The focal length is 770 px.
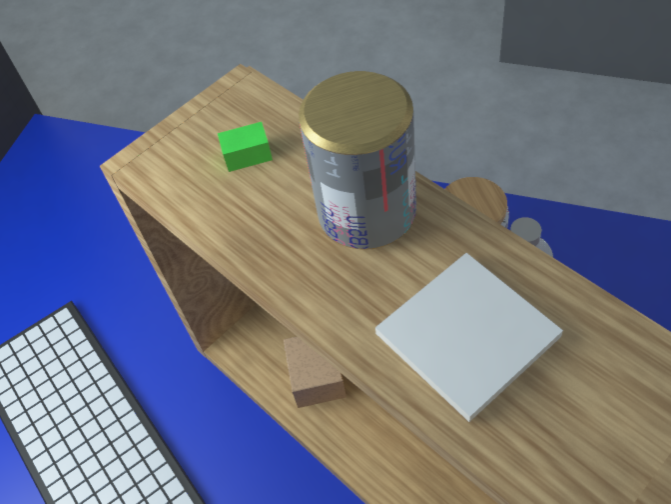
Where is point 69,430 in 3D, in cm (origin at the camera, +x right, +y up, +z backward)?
(-28.6, -19.2, -83.9)

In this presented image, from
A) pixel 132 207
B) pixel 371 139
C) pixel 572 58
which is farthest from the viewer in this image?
pixel 572 58

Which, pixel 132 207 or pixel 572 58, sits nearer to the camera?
pixel 132 207

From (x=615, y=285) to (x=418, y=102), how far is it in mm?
1147

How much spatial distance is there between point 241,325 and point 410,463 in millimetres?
253

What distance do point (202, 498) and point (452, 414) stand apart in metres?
0.399

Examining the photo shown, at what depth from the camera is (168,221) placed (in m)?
0.596

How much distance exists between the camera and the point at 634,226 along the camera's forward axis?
93.3cm

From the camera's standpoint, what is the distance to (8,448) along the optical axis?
33.57 inches

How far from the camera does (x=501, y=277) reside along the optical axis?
53.6 cm

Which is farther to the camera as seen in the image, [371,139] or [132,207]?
[132,207]

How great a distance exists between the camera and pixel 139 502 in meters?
0.787

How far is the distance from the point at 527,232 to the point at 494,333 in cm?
27.9

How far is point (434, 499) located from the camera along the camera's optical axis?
0.755m

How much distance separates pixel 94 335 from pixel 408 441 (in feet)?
1.277

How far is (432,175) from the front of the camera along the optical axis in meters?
1.809

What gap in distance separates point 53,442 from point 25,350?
127 millimetres

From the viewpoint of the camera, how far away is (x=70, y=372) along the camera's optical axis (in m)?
0.880

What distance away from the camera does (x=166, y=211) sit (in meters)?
0.602

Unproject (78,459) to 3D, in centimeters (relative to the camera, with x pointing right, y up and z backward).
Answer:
(-27.0, -21.8, -81.8)

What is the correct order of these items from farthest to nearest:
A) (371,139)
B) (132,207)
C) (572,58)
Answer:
(572,58), (132,207), (371,139)

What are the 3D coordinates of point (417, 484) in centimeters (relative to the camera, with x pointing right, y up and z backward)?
(8.2, -23.1, -76.5)
